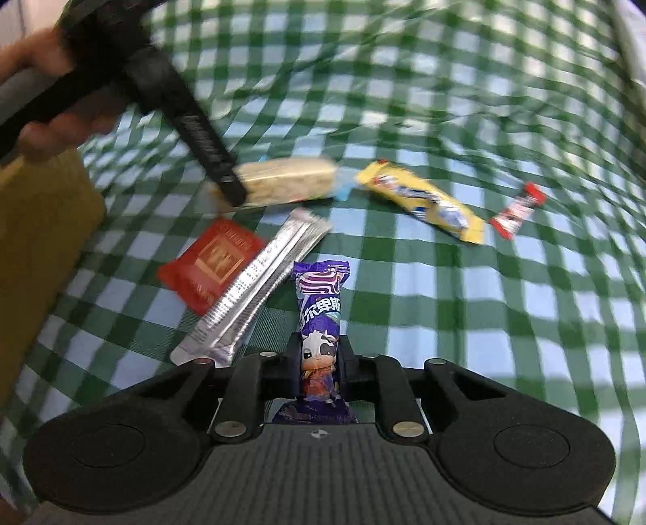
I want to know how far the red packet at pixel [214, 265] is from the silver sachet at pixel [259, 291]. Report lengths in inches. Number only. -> 1.7
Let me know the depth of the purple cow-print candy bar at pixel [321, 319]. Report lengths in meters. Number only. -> 0.137
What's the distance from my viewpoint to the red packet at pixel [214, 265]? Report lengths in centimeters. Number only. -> 21.5
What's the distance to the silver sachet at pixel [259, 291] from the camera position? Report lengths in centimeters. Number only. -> 20.2
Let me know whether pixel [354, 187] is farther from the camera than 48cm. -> no
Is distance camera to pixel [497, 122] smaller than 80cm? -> yes
